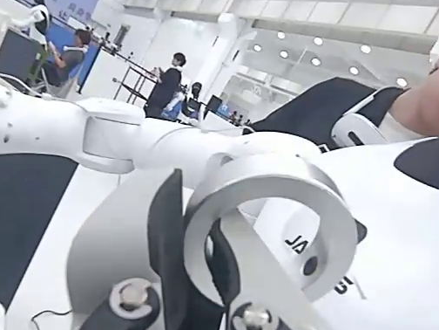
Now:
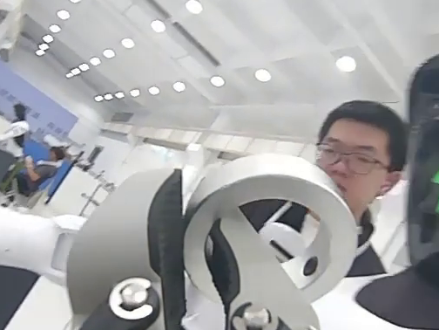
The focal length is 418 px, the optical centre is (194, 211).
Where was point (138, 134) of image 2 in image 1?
[164, 7]
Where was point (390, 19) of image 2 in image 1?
out of view
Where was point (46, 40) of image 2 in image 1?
out of view
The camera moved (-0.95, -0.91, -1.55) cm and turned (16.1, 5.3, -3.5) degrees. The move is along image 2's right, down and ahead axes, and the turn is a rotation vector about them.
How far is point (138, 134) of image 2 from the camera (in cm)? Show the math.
Match in image 1: (164, 7)
Lens distortion: small
With the camera's turn undone = (164, 7) rotated by (-16.1, -5.3, 3.5) degrees = (137, 134)
Shift in x = 137 - 138 = -1 px, too small to triangulate
Estimated depth ≈ 766.7 cm
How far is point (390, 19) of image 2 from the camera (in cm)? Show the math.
Match in image 1: out of view, so can't triangulate
Estimated depth ≈ 506.3 cm
